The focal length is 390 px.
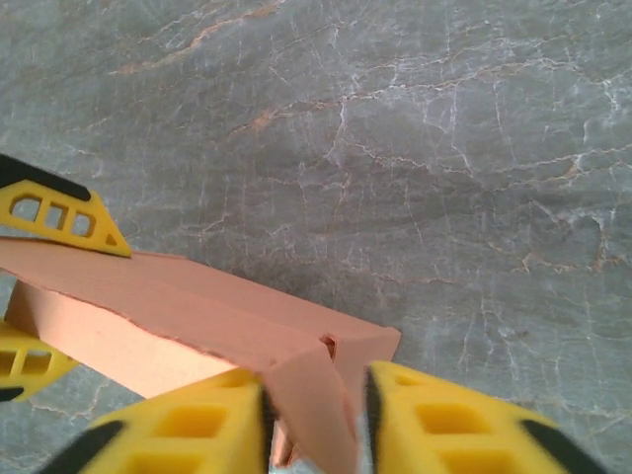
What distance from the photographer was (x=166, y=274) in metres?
0.173

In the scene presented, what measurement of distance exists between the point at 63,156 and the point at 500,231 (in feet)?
1.204

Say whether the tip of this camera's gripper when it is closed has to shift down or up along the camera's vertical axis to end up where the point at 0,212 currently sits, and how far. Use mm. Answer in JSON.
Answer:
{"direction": "up", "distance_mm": 43}

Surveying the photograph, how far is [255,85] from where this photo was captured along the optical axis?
28.8cm

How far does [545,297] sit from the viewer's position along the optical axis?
0.186 metres

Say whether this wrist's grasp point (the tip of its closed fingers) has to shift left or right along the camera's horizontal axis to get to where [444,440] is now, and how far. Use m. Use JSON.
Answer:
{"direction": "right", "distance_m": 0.019}

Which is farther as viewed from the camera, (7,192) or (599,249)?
(599,249)

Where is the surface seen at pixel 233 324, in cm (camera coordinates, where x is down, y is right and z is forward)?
(2.5, -2.4, 10.8)

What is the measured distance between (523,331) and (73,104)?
1.361ft

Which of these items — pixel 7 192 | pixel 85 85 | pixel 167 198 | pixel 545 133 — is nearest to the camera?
pixel 7 192

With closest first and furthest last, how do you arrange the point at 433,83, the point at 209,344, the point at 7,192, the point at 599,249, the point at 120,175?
the point at 209,344 → the point at 7,192 → the point at 599,249 → the point at 433,83 → the point at 120,175

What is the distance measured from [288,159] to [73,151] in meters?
0.221

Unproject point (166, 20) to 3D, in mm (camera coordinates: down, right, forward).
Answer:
(-193, -139, 346)

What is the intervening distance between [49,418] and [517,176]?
0.350 metres

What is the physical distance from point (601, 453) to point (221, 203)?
24.6 centimetres

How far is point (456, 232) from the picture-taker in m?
0.209

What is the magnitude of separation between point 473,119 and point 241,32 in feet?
0.653

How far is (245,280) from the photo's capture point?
0.228m

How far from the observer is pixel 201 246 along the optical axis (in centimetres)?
26.8

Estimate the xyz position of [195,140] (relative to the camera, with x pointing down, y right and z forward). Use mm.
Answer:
(-71, -96, 295)

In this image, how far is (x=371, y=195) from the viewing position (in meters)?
0.232

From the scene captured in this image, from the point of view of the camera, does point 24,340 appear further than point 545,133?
No

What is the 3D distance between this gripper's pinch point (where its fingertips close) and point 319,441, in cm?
1.6

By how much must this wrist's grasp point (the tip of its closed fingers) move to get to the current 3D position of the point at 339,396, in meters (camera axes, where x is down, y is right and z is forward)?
(0.009, 0.005, 0.011)

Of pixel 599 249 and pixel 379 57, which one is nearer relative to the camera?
pixel 599 249

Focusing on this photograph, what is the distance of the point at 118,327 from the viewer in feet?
0.448

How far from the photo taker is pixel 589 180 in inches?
7.57
